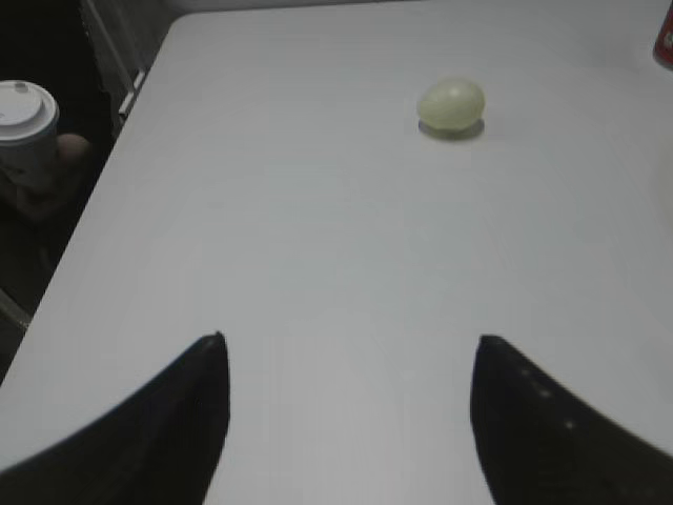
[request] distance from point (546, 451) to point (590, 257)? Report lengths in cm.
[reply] around 31.5 cm
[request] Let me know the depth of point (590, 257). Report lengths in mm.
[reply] around 364 mm
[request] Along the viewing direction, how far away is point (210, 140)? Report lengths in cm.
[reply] around 51.1 cm
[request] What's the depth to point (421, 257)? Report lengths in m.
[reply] around 0.380 m
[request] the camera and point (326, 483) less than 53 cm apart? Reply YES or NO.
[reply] YES
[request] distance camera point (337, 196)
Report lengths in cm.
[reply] around 43.8 cm
